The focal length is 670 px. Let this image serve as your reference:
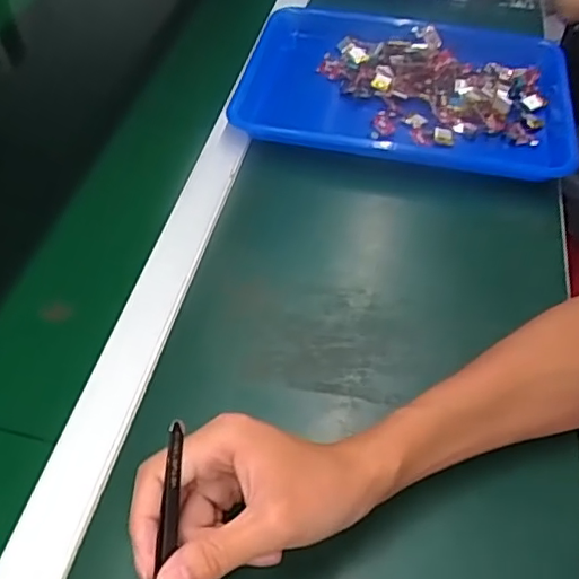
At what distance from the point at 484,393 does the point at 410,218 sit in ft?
0.756

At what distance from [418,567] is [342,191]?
1.155 feet

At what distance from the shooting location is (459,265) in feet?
1.813

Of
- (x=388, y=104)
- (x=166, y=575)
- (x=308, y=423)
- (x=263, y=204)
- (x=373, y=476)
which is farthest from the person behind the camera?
(x=388, y=104)

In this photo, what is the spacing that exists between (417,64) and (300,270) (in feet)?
0.962

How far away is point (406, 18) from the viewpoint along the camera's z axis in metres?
0.782

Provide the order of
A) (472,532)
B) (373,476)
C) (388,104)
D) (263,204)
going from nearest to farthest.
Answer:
1. (373,476)
2. (472,532)
3. (263,204)
4. (388,104)

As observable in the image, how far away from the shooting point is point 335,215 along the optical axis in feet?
1.972

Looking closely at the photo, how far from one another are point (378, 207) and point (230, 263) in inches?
6.22

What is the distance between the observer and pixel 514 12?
33.49 inches

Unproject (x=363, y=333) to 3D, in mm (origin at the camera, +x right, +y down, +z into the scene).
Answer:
(56, 33, 502)

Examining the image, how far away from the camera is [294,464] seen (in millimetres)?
358

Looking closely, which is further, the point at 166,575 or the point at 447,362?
the point at 447,362

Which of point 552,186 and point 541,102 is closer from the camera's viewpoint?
point 552,186

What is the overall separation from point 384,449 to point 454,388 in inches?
2.56

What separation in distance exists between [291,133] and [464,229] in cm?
18.3

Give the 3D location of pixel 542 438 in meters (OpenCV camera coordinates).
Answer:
(0.164, 0.097, 0.436)

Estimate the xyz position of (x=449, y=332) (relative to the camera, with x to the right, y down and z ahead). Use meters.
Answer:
(0.122, 0.032, 0.508)

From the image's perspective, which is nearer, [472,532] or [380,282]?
[472,532]

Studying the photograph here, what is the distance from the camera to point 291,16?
0.770 m

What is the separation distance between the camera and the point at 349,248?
1.854 ft

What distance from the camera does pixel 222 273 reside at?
0.536 metres

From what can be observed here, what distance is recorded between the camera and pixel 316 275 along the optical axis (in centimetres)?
54.2
